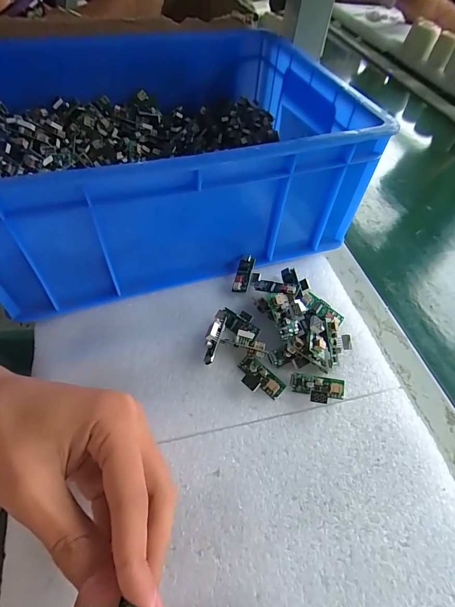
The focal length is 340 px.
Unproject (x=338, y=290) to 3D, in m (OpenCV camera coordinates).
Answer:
(0.104, -0.012, 0.316)

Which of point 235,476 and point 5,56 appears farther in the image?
point 5,56

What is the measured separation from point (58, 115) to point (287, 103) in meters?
0.259

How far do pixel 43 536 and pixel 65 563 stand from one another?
0.015 metres

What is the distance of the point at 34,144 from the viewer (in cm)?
31.1

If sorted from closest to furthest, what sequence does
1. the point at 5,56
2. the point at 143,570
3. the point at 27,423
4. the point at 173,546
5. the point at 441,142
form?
the point at 143,570 → the point at 27,423 → the point at 173,546 → the point at 5,56 → the point at 441,142

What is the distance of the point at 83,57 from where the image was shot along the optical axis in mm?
341

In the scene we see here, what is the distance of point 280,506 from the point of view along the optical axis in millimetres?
205

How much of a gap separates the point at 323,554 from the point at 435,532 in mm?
72

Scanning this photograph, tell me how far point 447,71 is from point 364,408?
0.846 meters

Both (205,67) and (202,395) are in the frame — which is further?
(205,67)

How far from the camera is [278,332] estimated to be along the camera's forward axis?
0.893ft

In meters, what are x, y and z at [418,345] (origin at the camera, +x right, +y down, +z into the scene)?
(0.189, 0.042, 0.332)

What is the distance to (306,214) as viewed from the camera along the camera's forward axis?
0.326m

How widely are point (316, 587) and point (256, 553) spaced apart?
0.115 feet

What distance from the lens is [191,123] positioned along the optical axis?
40.1 centimetres

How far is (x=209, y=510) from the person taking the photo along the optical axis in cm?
20.1

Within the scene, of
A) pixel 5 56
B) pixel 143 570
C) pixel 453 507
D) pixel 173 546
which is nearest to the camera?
pixel 143 570

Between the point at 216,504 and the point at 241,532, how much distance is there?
0.067ft

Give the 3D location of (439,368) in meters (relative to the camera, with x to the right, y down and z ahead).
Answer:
(0.203, 0.062, 0.321)

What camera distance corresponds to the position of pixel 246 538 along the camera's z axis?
195 mm

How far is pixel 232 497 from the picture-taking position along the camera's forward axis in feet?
0.678

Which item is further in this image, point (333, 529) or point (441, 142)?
point (441, 142)
